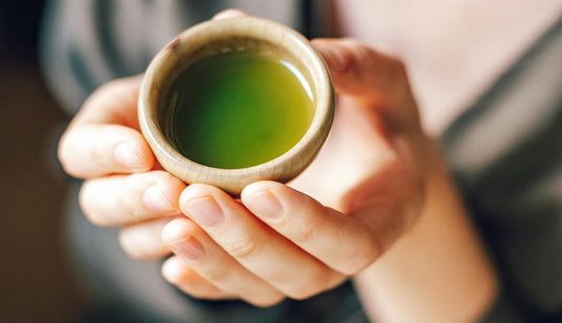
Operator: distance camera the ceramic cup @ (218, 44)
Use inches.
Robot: around 11.9 in
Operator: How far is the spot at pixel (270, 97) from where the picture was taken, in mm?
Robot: around 313 mm
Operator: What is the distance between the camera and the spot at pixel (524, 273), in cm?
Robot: around 38.0 cm
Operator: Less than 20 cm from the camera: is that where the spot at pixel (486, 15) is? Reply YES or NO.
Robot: NO
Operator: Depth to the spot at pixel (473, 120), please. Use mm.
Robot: around 384 mm
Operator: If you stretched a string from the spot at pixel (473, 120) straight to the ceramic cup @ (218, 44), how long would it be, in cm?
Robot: around 14.5 cm
